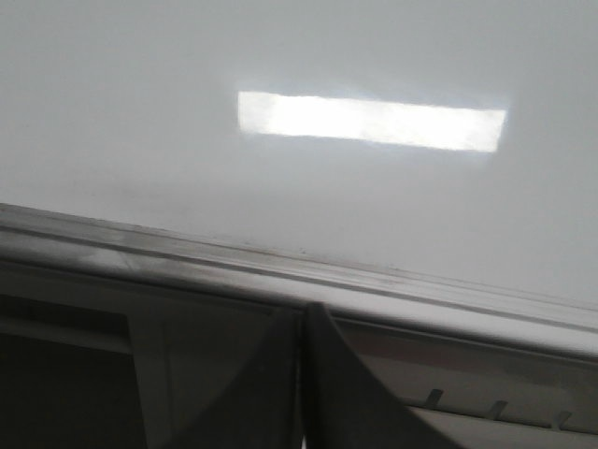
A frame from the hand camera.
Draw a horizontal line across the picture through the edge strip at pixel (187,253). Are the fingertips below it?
Yes.
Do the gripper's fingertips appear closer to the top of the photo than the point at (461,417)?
Yes.
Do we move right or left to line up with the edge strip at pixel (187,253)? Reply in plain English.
With respect to the fingers, the edge strip at pixel (187,253) is located on the left.
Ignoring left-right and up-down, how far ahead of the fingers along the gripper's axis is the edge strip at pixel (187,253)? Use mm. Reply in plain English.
Along the tool axis, the edge strip at pixel (187,253) sits beyond the tool tip by 63 mm.
